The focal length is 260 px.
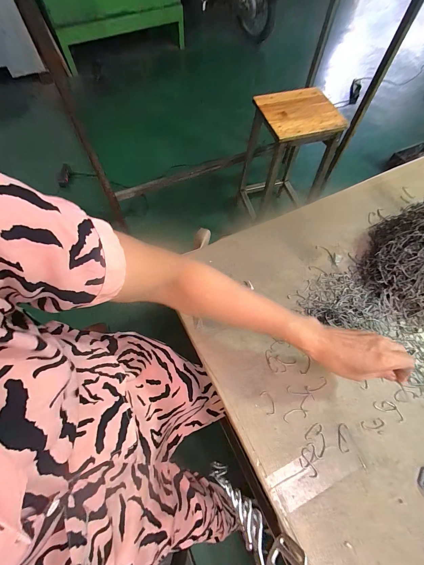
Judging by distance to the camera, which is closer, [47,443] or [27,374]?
[27,374]

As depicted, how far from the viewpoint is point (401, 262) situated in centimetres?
45.0

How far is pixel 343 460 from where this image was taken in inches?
13.94

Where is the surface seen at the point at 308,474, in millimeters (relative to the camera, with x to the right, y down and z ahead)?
(129, 257, 346)

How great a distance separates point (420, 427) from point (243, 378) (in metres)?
0.262

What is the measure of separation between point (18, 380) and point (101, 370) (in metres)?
0.187

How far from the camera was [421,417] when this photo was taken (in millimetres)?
383

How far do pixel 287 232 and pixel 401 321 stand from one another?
256 millimetres

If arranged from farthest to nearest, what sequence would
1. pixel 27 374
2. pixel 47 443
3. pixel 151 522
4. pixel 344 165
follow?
pixel 344 165
pixel 151 522
pixel 47 443
pixel 27 374

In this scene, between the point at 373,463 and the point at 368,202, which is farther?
the point at 368,202

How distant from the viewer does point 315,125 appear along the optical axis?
1.011 m

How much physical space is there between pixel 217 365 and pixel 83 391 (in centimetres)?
19.1

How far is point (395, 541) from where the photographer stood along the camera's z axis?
31.6 centimetres

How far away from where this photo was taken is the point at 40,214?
0.163m

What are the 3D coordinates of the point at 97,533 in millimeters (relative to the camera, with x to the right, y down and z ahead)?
(-140, 305, 315)

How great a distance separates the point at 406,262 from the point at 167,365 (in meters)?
0.470

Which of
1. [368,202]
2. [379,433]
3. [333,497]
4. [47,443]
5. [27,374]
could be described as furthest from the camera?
[368,202]

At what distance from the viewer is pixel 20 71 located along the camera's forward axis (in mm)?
1917

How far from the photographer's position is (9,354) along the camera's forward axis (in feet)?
0.610

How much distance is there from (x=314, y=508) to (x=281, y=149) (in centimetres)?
106.1

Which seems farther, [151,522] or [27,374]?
[151,522]

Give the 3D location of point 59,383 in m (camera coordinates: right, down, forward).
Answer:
(-0.132, 0.087, 0.224)

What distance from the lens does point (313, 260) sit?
0.505 metres
